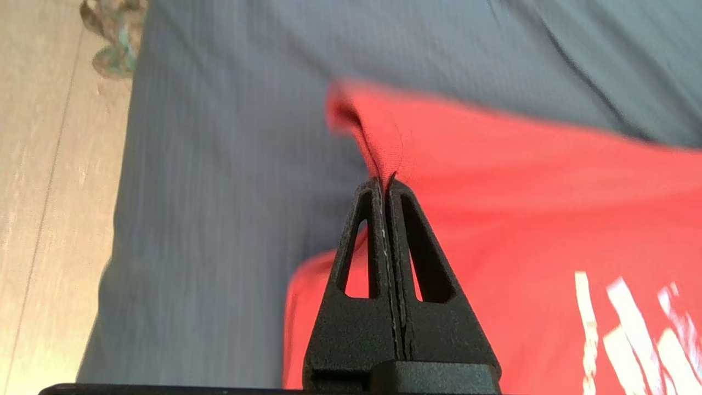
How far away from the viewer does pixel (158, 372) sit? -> 18.6 centimeters
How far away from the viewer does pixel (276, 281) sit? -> 19.6 centimeters
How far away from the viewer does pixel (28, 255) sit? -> 64.8 centimeters
